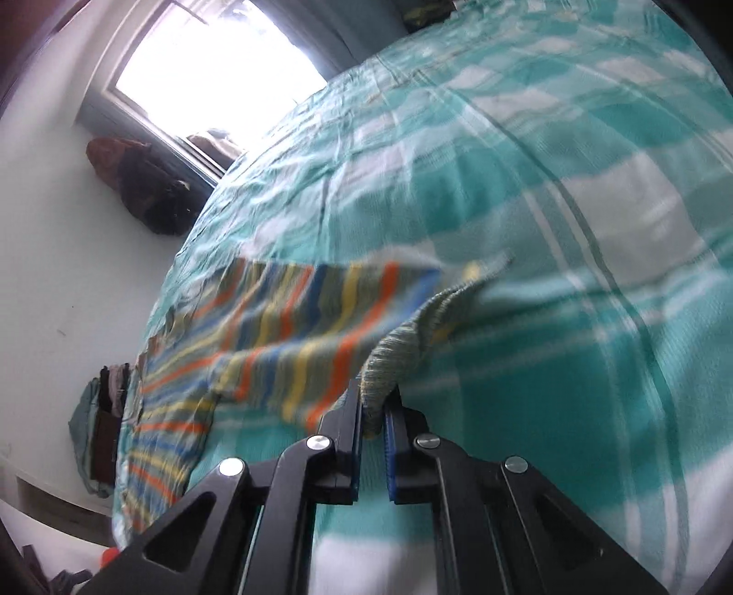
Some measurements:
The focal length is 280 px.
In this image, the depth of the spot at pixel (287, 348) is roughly 194 mm.
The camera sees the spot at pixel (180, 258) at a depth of 765 mm.
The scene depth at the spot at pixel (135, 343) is 1586 mm.
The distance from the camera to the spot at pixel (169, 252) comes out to 2065 mm.
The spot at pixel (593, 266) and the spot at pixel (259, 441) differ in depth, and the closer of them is the spot at pixel (593, 266).
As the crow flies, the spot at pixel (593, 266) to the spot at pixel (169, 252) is 2818 mm.
